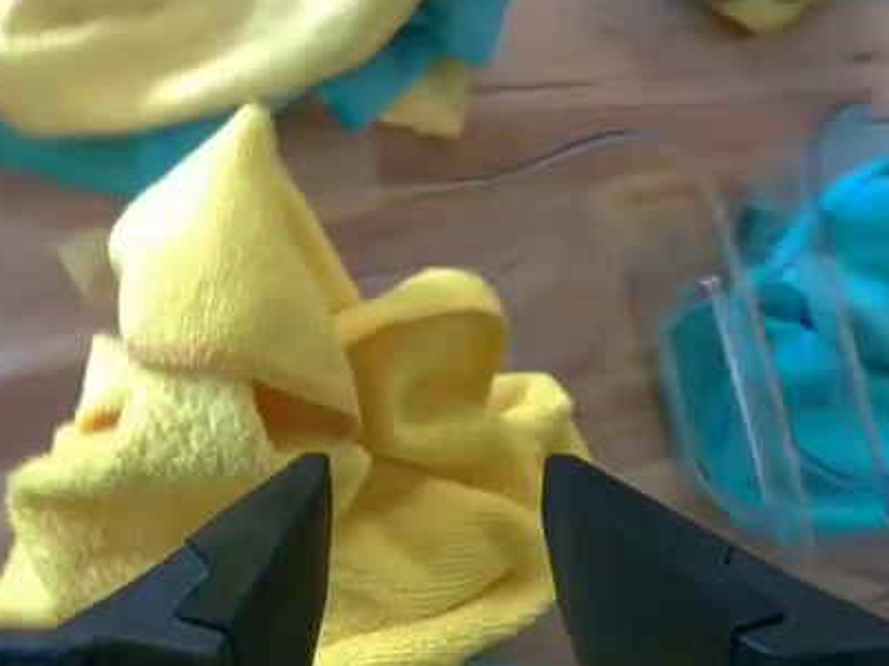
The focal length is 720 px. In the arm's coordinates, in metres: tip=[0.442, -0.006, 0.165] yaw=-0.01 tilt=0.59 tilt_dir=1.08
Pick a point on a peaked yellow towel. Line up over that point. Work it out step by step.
Peaked yellow towel: pixel (310, 383)
Where the gripper would land: (277, 488)
Error right in the picture ≈ -0.009 m (measured parallel to the ground, though from here the point appears right of the landing spot)
Error up in the picture ≈ 0.024 m
Picture right, in the arm's axes = (cos(yaw), sin(yaw)) = (cos(-0.01), sin(-0.01)) = (1.000, -0.010)
Picture up, in the arm's axes = (-sin(yaw), cos(yaw)) = (0.010, 1.000)
Move = error right · picture right + error up · picture up = -0.009 · (1.000, -0.010) + 0.024 · (0.010, 1.000) = (-0.009, 0.024) m
Target = tip + move = (0.442, -0.006) + (-0.009, 0.024) = (0.433, 0.018) m
Distance to move = √((-0.009)² + 0.024²) = 0.026 m
Lined up already (within 0.02 m)? 0.026 ≥ 0.02, so no
